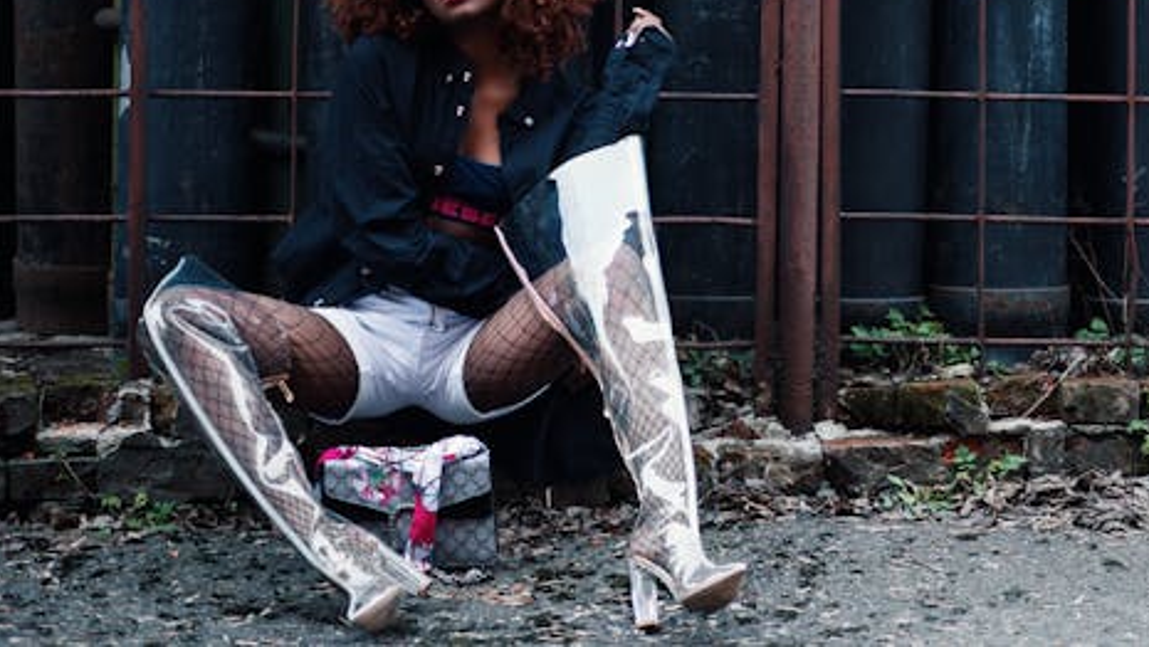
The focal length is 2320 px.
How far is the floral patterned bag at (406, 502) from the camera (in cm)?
422.3
